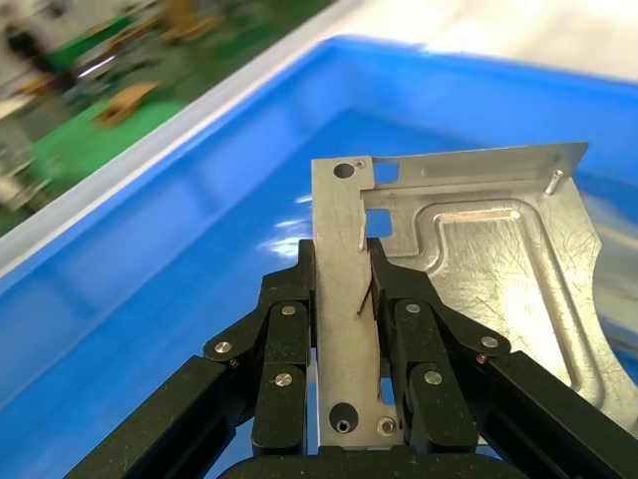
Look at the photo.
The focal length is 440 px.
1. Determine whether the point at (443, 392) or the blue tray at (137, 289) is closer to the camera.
point at (443, 392)
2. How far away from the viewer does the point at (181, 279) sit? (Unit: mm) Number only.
307
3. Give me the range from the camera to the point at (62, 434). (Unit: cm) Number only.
24
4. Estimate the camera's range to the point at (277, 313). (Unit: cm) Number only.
12
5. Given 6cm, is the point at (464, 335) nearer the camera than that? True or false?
false
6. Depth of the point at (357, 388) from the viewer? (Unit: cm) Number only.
14
